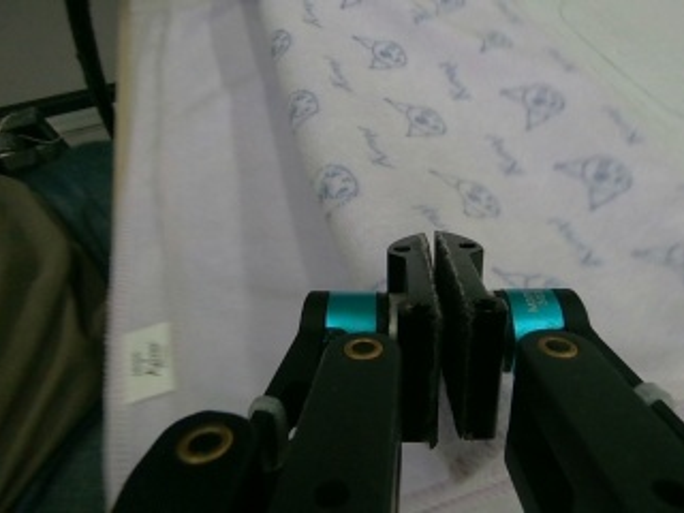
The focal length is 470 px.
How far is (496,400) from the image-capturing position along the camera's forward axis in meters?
0.081

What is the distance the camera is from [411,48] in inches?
10.15

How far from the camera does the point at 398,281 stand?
10.7 cm

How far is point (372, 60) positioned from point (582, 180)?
0.126 metres

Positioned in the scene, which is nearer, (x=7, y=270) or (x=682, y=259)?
(x=682, y=259)

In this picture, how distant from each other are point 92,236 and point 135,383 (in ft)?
0.745

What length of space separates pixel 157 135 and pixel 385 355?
0.785 feet

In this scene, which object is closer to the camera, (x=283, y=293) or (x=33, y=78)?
(x=283, y=293)

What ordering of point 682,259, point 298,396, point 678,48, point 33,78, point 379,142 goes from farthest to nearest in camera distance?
point 33,78
point 678,48
point 379,142
point 682,259
point 298,396

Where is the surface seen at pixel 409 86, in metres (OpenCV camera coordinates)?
(0.035, -0.088, 0.239)

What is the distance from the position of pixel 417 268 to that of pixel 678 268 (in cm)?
14.1

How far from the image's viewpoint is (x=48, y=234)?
0.331 meters

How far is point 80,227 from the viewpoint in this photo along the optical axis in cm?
36.8

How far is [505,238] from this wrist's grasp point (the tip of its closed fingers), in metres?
0.093

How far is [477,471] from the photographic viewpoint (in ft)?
0.387

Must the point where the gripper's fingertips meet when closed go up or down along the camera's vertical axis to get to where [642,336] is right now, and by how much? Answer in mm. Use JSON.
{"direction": "down", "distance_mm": 23}

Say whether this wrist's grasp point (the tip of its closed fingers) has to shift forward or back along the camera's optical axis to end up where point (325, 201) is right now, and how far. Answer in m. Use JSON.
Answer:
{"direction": "forward", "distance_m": 0.086}

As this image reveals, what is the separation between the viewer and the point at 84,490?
254mm

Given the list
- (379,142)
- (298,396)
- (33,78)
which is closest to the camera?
(298,396)

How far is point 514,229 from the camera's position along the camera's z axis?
0.191 m

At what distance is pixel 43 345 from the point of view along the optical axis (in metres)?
0.280

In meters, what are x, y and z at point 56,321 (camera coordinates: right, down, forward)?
(-0.170, 0.039, 0.293)

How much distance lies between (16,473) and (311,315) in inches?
10.03

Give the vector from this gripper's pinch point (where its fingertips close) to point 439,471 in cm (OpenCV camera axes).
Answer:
(0.7, 5.1, 1.0)

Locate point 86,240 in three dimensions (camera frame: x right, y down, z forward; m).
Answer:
(-0.190, -0.012, 0.363)

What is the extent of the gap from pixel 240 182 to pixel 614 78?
8.29 inches

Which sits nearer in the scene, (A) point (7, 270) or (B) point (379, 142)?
(B) point (379, 142)
